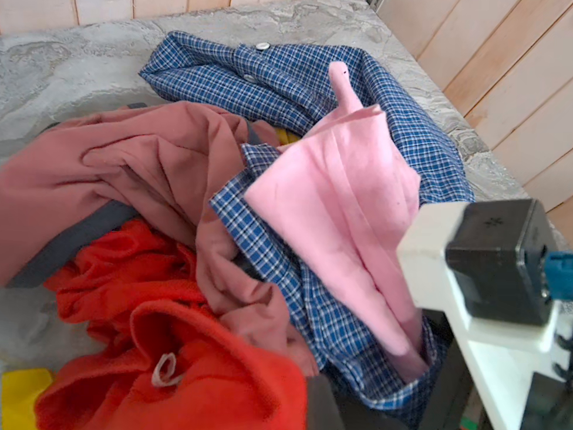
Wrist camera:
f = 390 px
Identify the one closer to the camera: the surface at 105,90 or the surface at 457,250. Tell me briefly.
That would be the surface at 457,250.
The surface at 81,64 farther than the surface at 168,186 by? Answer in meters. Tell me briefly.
0.141 m farther.
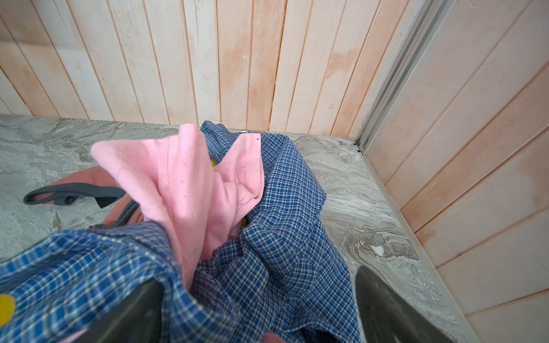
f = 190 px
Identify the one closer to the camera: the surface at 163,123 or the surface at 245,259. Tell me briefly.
That would be the surface at 245,259.
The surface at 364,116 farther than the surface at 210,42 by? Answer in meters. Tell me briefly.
0.123 m farther.
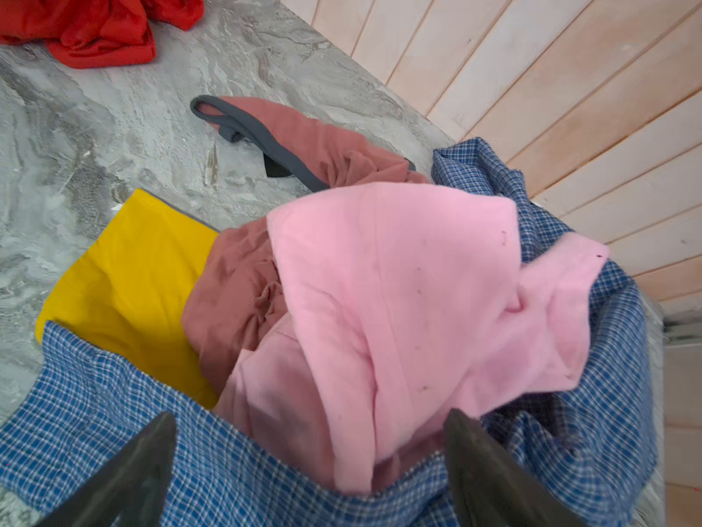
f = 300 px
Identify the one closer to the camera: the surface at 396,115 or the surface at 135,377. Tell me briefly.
That would be the surface at 135,377.
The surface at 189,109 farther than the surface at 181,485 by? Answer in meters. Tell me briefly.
0.145 m farther.
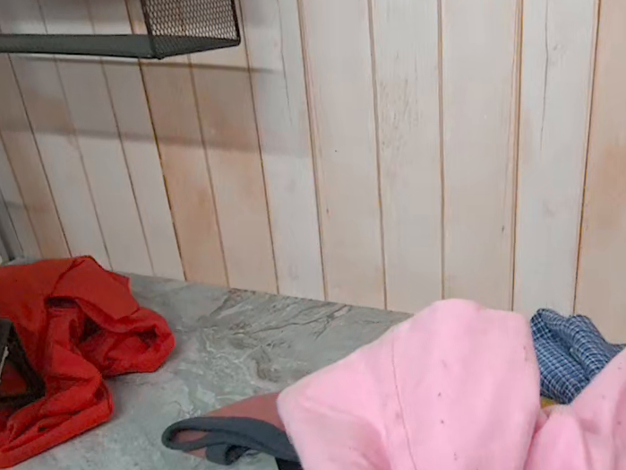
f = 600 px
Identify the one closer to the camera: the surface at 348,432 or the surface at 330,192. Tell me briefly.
That would be the surface at 348,432.
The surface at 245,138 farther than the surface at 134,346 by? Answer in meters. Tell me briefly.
0.093 m farther.
